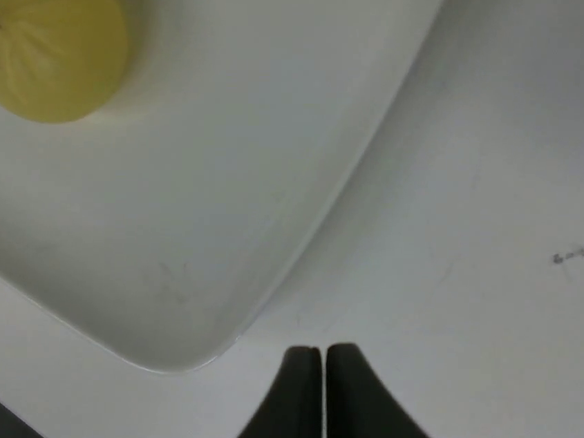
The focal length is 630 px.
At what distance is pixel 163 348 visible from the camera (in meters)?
0.23

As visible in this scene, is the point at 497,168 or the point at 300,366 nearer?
the point at 300,366

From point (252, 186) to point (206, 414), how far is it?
0.301 feet

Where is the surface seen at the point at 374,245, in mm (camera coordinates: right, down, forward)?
(28, 9, 214)

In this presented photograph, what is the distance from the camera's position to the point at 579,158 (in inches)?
7.57

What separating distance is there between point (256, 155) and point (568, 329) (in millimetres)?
117

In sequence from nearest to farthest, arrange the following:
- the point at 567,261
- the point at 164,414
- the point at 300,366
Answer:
the point at 300,366 → the point at 567,261 → the point at 164,414

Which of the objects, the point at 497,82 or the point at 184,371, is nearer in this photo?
the point at 497,82

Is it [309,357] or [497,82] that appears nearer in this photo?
[309,357]

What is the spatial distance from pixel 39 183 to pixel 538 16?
18.9 cm

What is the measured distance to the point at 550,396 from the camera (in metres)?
0.20

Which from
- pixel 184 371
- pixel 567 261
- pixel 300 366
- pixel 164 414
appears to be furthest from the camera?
pixel 164 414

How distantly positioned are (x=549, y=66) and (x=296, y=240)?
97 mm

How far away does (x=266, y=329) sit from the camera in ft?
0.76

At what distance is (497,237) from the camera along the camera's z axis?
20.2cm

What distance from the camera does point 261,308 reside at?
0.737 feet

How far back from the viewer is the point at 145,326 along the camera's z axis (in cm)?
23.4

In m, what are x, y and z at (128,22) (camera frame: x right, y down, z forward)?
(-0.059, -0.071, 0.229)

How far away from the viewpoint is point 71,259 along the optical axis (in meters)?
0.25

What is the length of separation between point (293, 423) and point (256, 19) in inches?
6.33

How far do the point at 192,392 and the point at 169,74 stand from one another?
12.1 centimetres

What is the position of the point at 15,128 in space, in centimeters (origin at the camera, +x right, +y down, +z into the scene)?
(-10.9, -3.6, 24.9)

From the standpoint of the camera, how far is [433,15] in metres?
0.20
